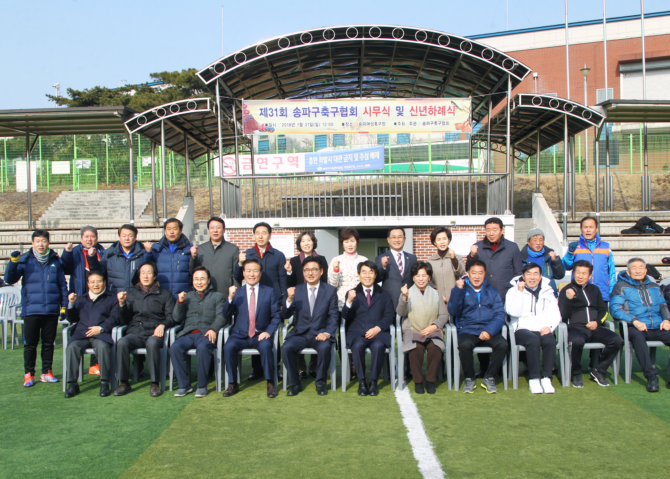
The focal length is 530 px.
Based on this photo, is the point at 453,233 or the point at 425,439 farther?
the point at 453,233

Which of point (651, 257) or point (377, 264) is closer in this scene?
point (377, 264)

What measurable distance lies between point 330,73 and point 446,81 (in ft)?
8.83

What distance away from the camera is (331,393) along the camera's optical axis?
5.10m

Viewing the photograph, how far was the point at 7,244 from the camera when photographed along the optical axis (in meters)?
12.2

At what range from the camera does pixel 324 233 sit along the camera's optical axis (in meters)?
11.3

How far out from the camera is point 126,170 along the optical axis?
21.3 meters

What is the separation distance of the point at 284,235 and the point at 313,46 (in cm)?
395

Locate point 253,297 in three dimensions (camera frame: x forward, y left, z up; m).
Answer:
(5.41, 0.84, -0.59)

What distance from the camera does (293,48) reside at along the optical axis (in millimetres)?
10469

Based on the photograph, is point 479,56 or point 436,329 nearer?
point 436,329

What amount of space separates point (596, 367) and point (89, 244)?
5576mm

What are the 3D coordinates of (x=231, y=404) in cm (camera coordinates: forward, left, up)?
(478, 95, -150)

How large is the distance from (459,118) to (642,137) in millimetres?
10658

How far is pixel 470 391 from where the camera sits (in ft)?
16.5

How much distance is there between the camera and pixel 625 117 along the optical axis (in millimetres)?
12625

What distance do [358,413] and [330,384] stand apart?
971 mm

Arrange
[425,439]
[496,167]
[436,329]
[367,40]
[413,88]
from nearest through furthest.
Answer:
[425,439] < [436,329] < [367,40] < [413,88] < [496,167]

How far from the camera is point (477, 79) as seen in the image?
1180 cm

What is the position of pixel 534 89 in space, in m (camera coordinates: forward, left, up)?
(27.62, -10.52, 7.90)

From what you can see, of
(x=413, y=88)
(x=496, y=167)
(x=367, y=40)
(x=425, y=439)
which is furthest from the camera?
(x=496, y=167)

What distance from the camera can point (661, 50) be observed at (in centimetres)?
2481

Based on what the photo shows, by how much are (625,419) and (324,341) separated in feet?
8.68
